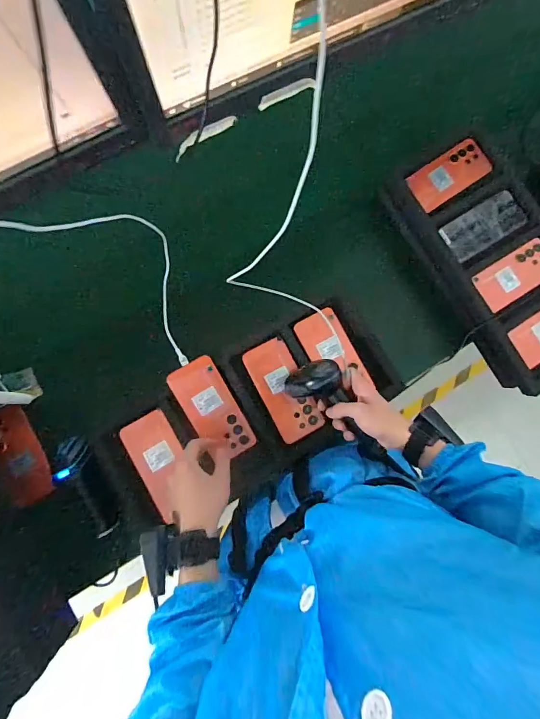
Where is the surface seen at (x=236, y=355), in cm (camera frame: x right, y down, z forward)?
(-5.7, -0.9, 67.6)

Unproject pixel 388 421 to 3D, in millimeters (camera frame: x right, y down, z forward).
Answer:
(165, 83, 533)

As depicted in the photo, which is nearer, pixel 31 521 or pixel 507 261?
pixel 31 521

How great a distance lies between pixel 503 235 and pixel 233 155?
0.537 meters

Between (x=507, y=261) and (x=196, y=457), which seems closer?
(x=196, y=457)

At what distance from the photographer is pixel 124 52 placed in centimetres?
22.9

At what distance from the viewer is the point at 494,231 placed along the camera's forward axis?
2.320 feet

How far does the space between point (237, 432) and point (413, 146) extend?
626mm

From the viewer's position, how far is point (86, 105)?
10.29 inches

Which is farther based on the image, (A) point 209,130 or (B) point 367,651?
(A) point 209,130

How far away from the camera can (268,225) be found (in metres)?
0.644

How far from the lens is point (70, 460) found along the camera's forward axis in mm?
667

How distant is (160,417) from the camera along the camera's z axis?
66.3 cm

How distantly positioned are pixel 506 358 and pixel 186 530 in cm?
62.9

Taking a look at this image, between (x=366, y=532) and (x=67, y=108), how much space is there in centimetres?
41.9

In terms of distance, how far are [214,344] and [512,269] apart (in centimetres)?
59.1

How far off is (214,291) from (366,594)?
49.6 centimetres

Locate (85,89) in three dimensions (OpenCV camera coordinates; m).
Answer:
(-0.123, -0.182, 0.248)

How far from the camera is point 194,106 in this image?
0.981ft

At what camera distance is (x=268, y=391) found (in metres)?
0.676

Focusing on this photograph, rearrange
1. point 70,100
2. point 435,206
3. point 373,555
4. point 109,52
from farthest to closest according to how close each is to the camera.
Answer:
point 435,206 → point 373,555 → point 70,100 → point 109,52

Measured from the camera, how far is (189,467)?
537 millimetres

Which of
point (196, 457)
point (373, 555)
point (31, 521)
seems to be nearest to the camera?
point (373, 555)
